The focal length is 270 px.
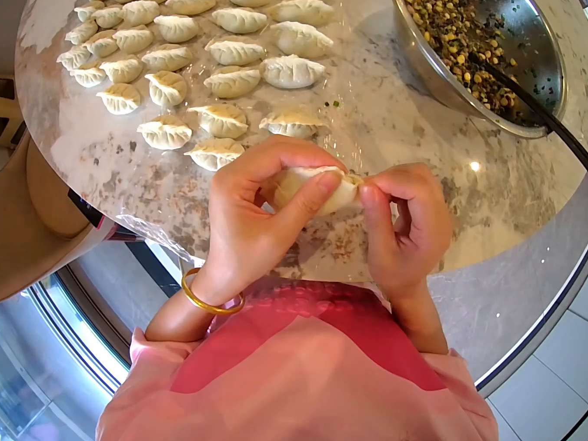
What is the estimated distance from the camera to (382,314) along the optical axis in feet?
0.88

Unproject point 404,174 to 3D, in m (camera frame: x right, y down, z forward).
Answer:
(0.074, -0.031, 0.167)

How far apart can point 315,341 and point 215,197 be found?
0.15m

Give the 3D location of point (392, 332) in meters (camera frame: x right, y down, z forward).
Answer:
(0.100, 0.115, 0.243)

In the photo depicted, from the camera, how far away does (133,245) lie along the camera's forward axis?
39.44 inches

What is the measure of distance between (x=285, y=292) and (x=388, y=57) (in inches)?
11.72

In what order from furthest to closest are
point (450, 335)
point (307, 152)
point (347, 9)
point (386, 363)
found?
point (450, 335) → point (347, 9) → point (386, 363) → point (307, 152)

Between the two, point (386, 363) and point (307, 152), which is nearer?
point (307, 152)

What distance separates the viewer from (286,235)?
171 mm

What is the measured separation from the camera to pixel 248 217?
17.1cm

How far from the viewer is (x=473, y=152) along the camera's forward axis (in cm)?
26.2

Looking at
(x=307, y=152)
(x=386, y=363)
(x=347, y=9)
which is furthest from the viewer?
(x=347, y=9)

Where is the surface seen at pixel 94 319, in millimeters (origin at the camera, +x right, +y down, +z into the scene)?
(-952, 478, 946)

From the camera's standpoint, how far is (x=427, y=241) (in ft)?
0.54

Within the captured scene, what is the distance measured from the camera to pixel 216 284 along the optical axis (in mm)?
195

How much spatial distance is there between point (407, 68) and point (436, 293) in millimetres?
1097

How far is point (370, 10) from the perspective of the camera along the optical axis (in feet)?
0.78

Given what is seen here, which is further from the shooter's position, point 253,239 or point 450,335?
point 450,335

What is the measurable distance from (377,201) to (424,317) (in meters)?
0.16

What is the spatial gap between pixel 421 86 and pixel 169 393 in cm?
39.5

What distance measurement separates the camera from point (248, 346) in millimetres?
212

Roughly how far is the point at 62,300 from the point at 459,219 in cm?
160.9

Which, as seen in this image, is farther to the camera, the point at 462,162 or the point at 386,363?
the point at 462,162
